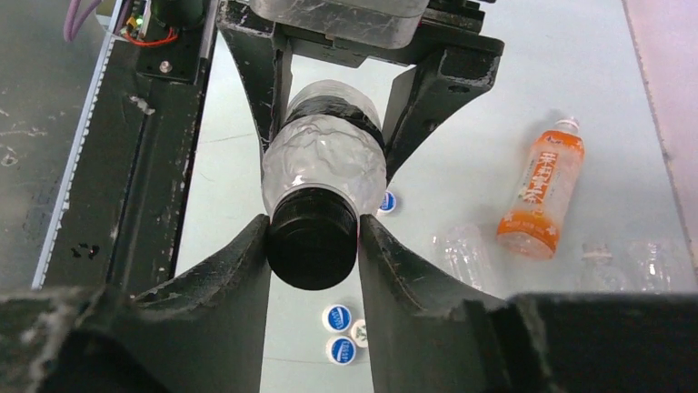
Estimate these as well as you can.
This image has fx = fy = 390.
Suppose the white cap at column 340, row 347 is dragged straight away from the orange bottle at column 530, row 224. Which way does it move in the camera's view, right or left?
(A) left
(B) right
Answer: (A)
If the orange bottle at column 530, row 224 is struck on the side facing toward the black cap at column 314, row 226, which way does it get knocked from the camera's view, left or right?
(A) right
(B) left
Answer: (A)
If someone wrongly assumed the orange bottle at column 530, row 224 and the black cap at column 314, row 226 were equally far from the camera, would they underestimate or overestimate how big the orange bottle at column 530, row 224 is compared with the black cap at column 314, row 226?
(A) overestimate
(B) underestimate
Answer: (B)
